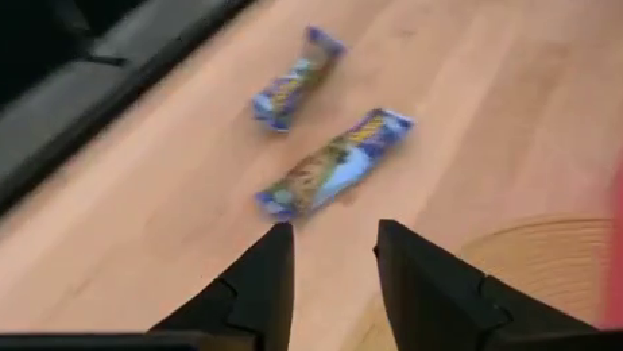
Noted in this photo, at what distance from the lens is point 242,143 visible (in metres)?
0.39

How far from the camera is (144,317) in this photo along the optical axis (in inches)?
11.73

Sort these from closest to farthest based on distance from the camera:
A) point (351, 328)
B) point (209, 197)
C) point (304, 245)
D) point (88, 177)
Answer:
point (351, 328), point (304, 245), point (209, 197), point (88, 177)

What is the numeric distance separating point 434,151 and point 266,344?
31.3 cm

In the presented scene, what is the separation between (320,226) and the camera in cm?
32.6

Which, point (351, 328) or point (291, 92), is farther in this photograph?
point (291, 92)

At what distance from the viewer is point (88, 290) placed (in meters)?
0.32

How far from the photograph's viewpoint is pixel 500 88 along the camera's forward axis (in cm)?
38.9

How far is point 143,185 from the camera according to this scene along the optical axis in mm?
377

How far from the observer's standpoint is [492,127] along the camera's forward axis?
0.36 metres

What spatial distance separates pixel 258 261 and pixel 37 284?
324 millimetres

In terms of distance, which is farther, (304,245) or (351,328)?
(304,245)

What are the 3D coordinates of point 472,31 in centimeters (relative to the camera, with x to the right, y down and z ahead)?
(16.4, -14.7, 44.7)

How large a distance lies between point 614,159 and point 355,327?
0.23 metres

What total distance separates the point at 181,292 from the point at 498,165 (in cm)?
25.3

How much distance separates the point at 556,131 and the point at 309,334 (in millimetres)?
248

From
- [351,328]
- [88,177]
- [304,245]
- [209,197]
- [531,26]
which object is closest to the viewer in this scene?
[351,328]

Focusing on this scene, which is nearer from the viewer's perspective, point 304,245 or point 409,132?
point 304,245

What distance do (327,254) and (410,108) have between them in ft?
0.52

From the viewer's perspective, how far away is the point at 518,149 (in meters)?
0.34

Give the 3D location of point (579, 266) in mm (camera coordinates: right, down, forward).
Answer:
(167, 57, 281)

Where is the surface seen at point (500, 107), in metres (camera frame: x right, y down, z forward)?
(0.161, -0.058, 0.375)

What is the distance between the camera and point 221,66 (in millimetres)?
473
